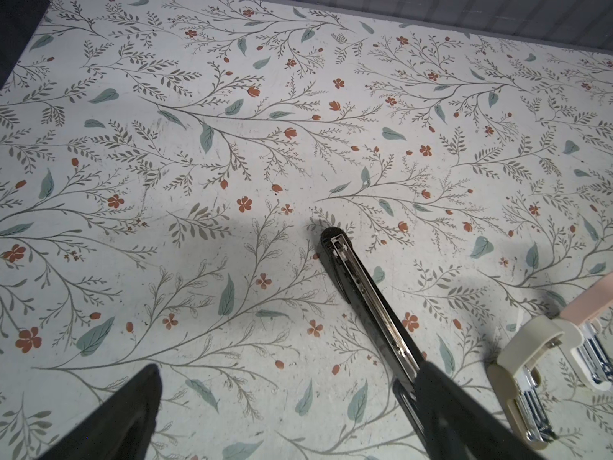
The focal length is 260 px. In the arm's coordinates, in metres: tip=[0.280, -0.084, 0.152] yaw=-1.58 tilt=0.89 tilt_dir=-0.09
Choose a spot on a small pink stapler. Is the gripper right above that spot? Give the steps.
Small pink stapler: pixel (582, 349)
Where the gripper would land: (270, 364)
Error right in the picture ≈ 0.294 m
Error up in the picture ≈ 0.008 m
Picture right, in the arm's axes = (cos(yaw), sin(yaw)) = (cos(-1.58), sin(-1.58)) = (-0.009, -1.000)
Picture up, in the arm's axes = (-sin(yaw), cos(yaw)) = (1.000, -0.009)
Move = error right × picture right + error up × picture up = 0.294 × (-0.009, -1.000) + 0.008 × (1.000, -0.009) = (0.005, -0.294) m
Goal = tip + move = (0.280, -0.084) + (0.005, -0.294) = (0.285, -0.378) m
Distance to move = √(0.005² + (-0.294)²) = 0.294 m
Lined up (within 0.02 m)? 0.294 ≥ 0.02, so no
